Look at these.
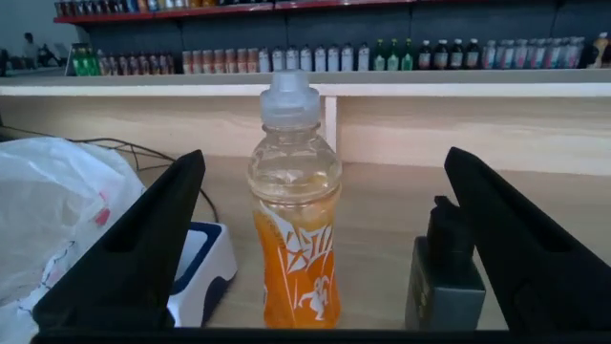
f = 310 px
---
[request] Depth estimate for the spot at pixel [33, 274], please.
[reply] About 0.322 m
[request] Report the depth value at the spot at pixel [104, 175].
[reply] About 0.372 m
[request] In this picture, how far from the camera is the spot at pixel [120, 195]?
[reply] About 0.357 m
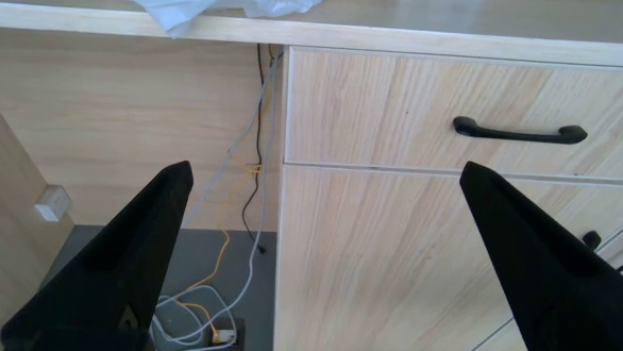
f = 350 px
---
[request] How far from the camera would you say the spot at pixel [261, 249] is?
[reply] About 1.070 m
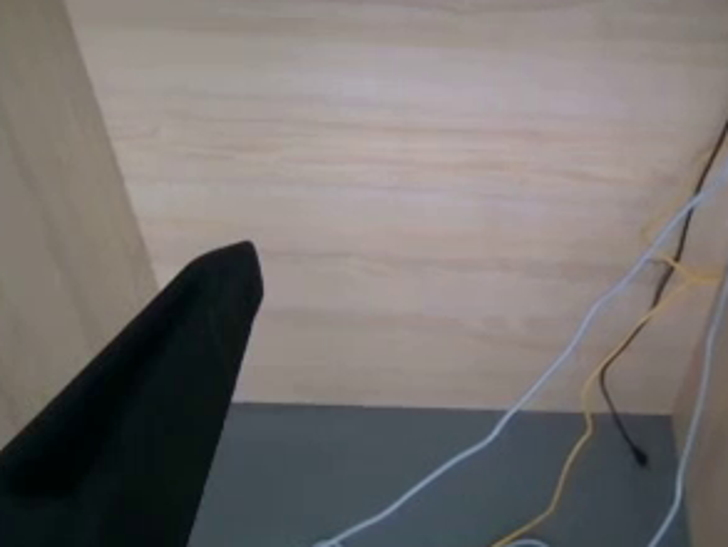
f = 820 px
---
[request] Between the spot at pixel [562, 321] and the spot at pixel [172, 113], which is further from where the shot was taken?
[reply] The spot at pixel [562, 321]
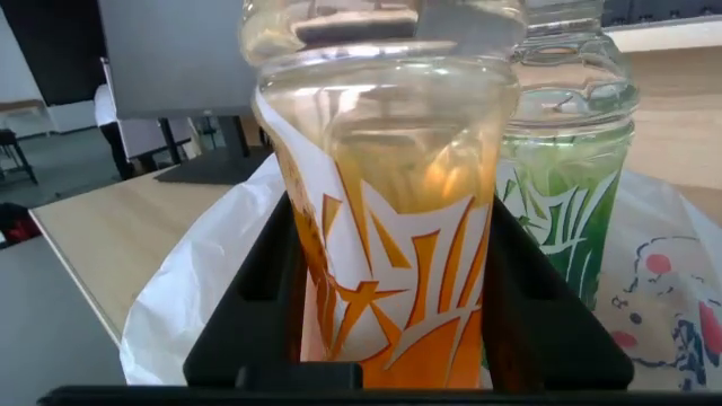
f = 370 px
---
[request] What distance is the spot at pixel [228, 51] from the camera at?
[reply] About 0.450 m
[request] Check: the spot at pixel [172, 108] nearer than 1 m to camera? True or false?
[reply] True
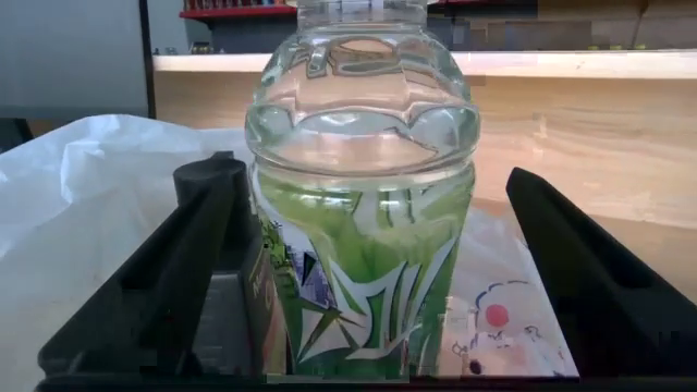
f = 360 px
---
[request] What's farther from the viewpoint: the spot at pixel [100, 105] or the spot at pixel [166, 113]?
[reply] The spot at pixel [166, 113]
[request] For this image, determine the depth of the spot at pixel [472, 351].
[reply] About 0.313 m
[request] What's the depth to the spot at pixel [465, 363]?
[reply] About 0.303 m
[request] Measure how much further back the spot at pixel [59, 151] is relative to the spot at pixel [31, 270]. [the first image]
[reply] About 0.053 m
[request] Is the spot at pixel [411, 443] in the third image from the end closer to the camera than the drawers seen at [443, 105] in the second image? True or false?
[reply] False
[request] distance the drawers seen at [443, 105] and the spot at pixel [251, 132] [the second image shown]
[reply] About 0.628 m
